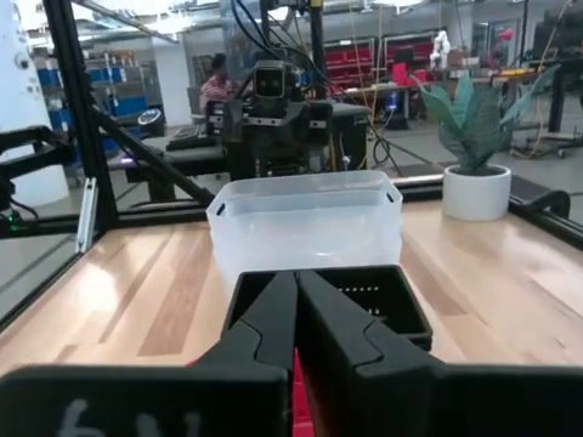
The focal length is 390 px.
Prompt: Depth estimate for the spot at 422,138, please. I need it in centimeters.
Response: 371.3 centimetres

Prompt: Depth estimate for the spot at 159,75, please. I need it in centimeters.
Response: 346.4 centimetres

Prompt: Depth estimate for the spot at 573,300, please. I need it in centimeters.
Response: 42.5 centimetres

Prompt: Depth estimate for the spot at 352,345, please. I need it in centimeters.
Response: 6.6 centimetres

